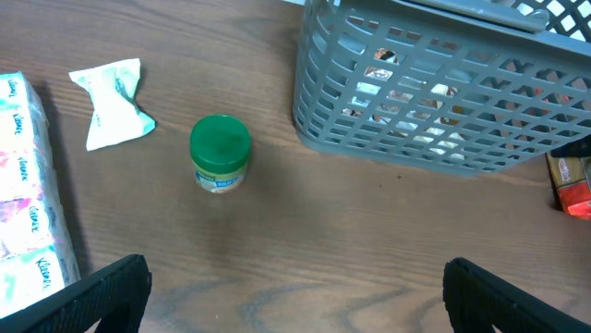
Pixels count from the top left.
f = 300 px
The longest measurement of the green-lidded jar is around 10 cm.
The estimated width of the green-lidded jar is 6 cm.
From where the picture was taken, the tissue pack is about 29 cm away.
